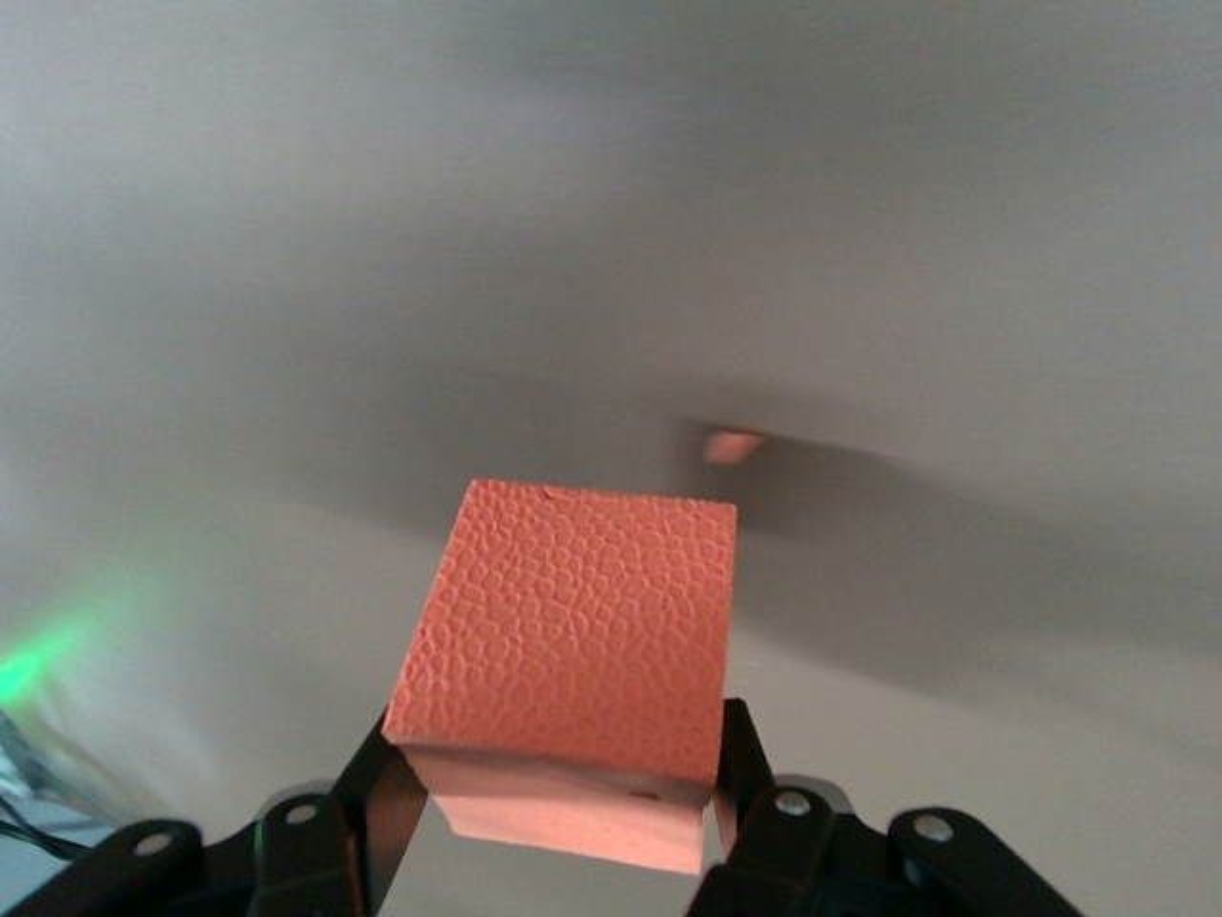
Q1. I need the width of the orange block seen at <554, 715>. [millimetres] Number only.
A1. 56

